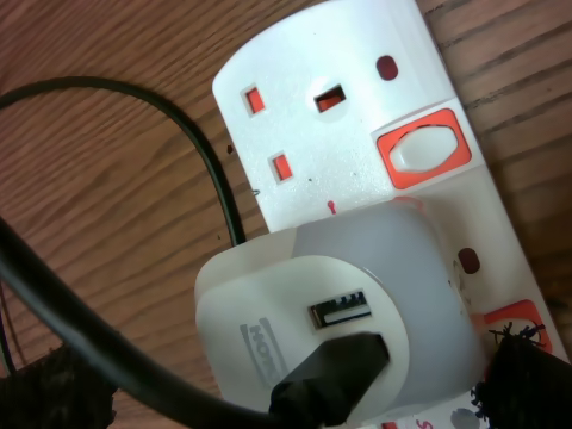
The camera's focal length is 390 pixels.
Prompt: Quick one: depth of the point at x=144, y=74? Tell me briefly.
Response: The camera sees the point at x=144, y=74 at a depth of 171 mm.

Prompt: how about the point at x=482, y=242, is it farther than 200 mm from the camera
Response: No

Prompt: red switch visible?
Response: Yes

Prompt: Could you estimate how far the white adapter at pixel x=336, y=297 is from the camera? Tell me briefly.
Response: The white adapter at pixel x=336, y=297 is at a depth of 78 mm.

